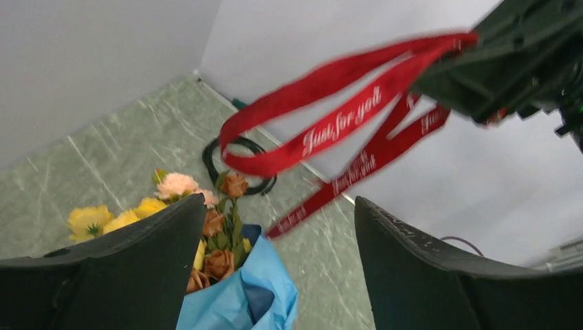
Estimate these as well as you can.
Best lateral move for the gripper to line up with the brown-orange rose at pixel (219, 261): left.
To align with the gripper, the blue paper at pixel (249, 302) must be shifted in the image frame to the right.
